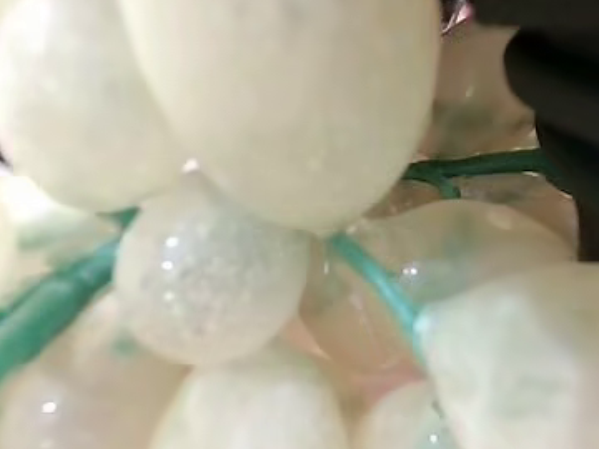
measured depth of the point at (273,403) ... 7.8 centimetres
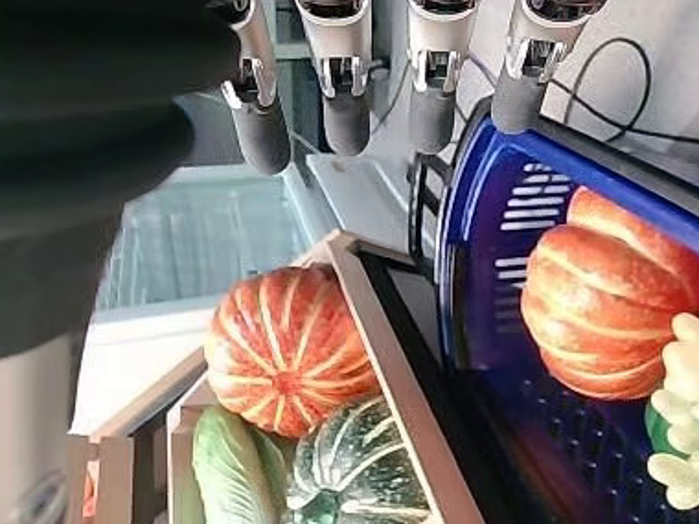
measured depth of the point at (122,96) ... 5.8 centimetres
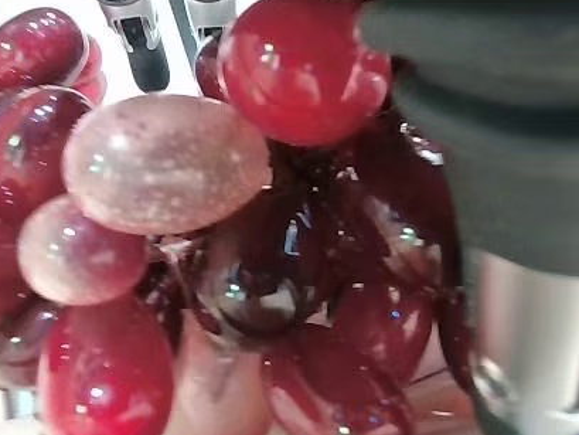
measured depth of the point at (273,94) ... 7.5 centimetres
